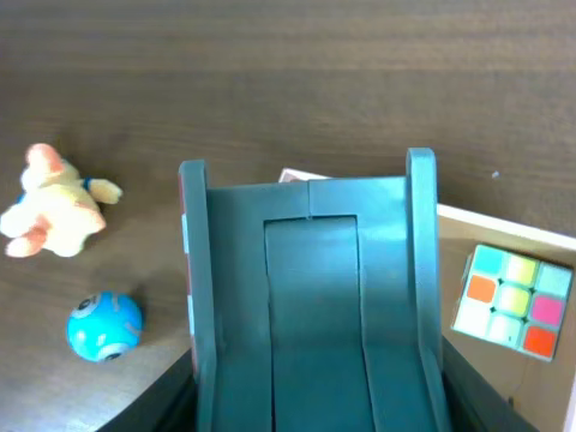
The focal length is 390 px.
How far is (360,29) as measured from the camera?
387 mm

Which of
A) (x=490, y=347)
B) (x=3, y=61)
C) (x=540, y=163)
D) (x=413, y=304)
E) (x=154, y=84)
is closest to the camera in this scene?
(x=413, y=304)

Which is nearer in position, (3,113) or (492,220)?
(492,220)

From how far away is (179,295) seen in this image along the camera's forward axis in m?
0.374

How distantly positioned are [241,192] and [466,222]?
0.178m

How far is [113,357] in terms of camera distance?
34.9 cm

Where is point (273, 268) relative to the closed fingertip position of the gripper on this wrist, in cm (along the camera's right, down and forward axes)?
(-0.7, -2.4, -1.3)

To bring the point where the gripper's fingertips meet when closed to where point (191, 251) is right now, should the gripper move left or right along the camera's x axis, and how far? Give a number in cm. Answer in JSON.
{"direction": "left", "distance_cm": 2.4}

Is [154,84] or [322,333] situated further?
[154,84]

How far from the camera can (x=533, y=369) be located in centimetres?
25.3

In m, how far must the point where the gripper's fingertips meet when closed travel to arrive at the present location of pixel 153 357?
0.315

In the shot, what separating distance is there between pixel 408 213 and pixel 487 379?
0.841 feet

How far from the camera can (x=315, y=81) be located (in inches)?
15.30

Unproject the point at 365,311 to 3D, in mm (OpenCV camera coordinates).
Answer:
(16, 20, 81)

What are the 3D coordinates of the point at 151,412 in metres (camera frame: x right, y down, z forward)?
(-0.022, 0.031, 0.063)

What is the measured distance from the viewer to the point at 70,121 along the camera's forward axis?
1.591ft

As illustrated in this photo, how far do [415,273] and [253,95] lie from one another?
1.187ft

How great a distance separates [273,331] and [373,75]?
34.0 centimetres

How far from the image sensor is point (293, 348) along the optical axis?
0.081 metres

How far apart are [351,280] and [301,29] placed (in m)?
0.391

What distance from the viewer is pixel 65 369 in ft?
1.289

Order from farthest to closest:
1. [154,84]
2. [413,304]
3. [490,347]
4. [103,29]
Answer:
[103,29]
[154,84]
[490,347]
[413,304]

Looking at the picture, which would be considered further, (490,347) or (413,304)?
(490,347)

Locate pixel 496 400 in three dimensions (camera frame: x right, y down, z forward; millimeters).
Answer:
(34, 30, 62)

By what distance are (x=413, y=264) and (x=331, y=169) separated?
0.931 ft

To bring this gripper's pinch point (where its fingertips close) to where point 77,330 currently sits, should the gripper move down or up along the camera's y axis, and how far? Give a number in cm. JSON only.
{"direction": "down", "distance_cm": 6.1}

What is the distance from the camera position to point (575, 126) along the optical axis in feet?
0.978
